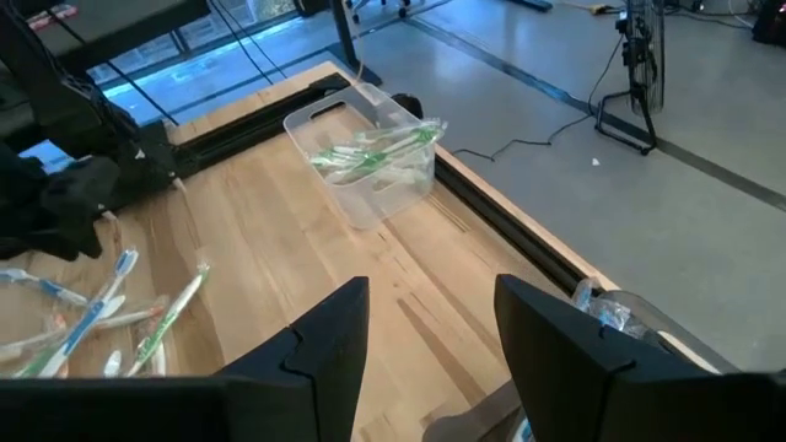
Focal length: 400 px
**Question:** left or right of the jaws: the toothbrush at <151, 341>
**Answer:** With respect to the fingers, the toothbrush at <151, 341> is located on the left.

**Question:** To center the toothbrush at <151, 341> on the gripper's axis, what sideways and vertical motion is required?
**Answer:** The alignment correction needed for the toothbrush at <151, 341> in the gripper's own frame is 0.274 m left and 0.209 m down.

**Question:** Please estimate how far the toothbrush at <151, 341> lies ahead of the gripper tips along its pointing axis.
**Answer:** In the pointing direction, the distance still to close between the jaws and the toothbrush at <151, 341> is 0.247 m.

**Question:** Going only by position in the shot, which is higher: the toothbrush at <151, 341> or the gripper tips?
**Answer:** The gripper tips are higher in the shot.

